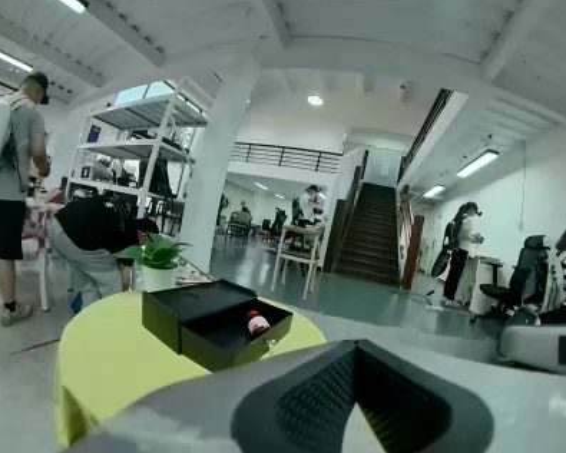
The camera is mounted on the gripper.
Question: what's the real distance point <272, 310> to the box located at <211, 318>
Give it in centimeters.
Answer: 15.3

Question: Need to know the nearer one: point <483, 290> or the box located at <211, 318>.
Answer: box located at <211, 318>

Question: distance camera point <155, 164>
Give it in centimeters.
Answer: 169.9

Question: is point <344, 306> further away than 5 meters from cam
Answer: no

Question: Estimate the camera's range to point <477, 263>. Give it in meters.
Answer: 2.206

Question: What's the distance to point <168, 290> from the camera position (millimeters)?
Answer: 504

